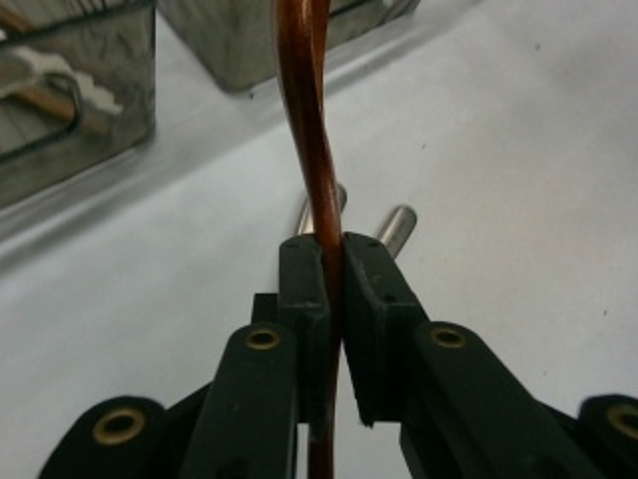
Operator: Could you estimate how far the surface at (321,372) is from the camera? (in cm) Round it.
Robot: The depth is 8 cm.
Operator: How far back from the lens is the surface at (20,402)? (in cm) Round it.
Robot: The camera is 14 cm from the surface at (20,402).
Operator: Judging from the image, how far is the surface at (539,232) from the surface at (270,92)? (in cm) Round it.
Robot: I get 16 cm.
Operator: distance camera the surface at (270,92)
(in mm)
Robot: Somewhere near 220 mm.
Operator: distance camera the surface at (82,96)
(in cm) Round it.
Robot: Roughly 14 cm from the viewpoint.
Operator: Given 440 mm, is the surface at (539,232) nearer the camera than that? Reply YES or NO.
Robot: YES.
